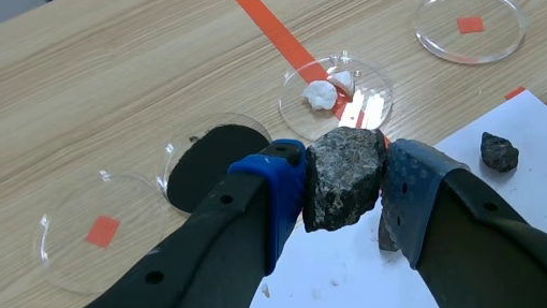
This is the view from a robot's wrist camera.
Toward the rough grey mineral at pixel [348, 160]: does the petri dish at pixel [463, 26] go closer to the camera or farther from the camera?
closer
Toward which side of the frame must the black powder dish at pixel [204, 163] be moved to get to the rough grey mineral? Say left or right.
right
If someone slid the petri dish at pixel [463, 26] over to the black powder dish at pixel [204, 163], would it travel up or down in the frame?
down
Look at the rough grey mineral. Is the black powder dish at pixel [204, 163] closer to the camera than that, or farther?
farther
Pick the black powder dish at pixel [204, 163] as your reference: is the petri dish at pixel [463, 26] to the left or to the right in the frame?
right
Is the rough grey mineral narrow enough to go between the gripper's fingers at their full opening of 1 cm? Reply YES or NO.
NO.
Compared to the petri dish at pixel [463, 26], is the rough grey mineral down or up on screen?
down
